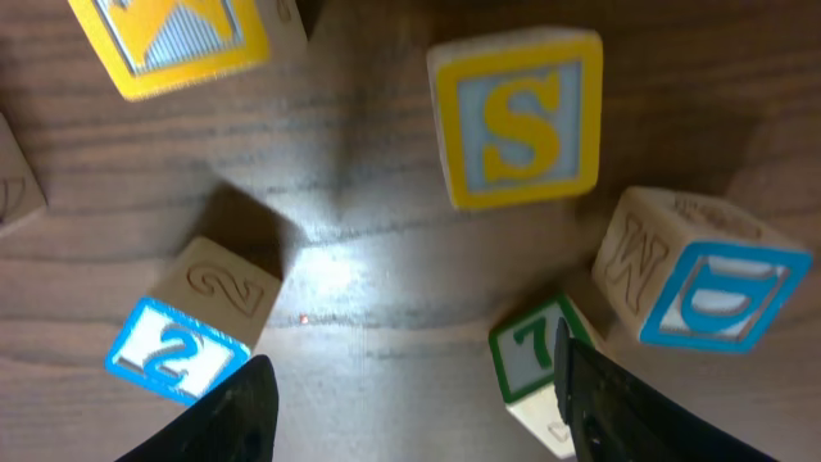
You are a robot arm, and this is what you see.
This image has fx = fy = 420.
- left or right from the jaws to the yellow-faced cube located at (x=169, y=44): left
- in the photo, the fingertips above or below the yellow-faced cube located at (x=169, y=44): below
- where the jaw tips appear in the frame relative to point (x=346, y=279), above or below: below
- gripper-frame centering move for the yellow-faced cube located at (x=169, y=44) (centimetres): left: 4.2, then up: 7.1
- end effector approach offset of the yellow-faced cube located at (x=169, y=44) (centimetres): 0.7
